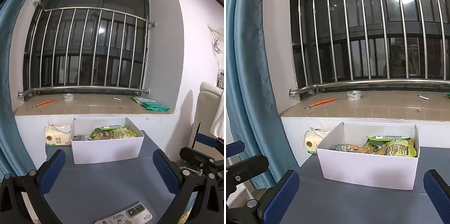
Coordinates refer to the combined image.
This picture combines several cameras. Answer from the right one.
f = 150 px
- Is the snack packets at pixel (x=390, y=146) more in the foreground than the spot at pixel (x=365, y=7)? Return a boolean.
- true
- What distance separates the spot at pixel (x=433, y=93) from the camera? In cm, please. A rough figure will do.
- roughly 87 cm
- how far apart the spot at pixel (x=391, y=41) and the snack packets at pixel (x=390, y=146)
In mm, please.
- roughly 770 mm
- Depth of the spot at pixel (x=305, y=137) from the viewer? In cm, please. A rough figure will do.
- roughly 61 cm
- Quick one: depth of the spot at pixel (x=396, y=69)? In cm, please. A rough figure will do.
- roughly 92 cm
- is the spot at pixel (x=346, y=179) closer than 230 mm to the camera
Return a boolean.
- false
